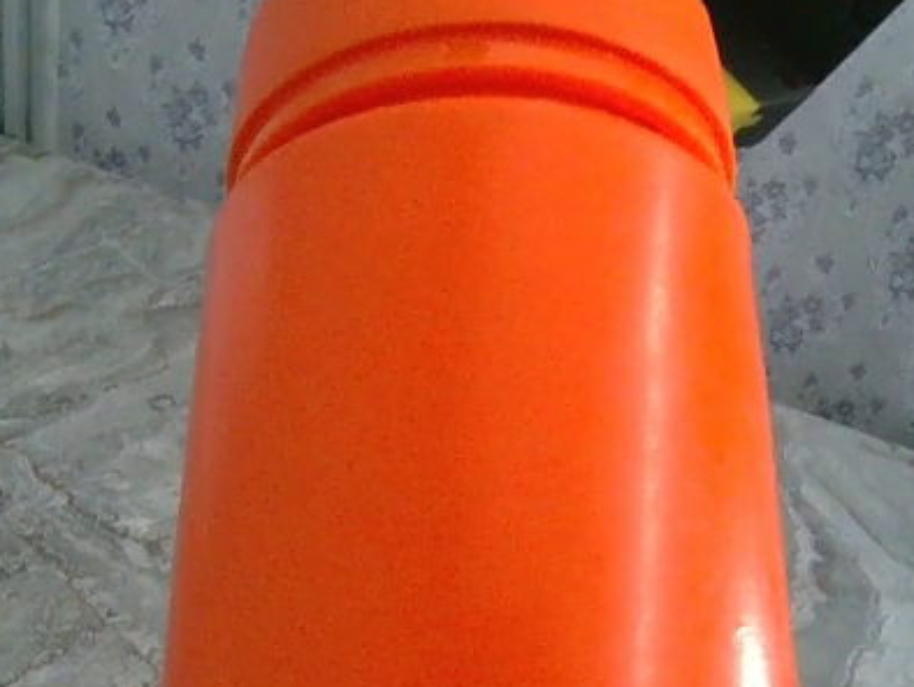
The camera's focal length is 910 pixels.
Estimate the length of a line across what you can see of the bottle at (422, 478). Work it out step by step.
Physical span ≈ 4.6 cm
Endpoints: (186, 478), (773, 478)
Span in pixels = 773 − 186 = 587 px
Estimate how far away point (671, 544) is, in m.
0.062
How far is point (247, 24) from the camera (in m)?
0.614
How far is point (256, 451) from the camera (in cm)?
6.4
